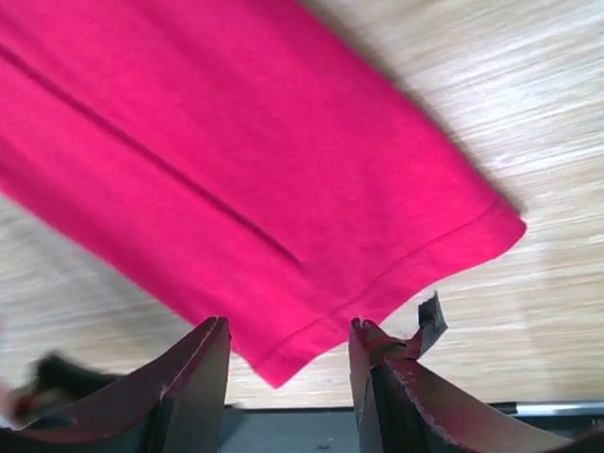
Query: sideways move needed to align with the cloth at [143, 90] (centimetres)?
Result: Compared with the fingertips, the cloth at [143, 90] sits off to the side by 7.0 centimetres left.
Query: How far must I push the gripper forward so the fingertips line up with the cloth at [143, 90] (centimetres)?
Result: The remaining forward travel before the fingers are even with the cloth at [143, 90] is 13.5 centimetres.
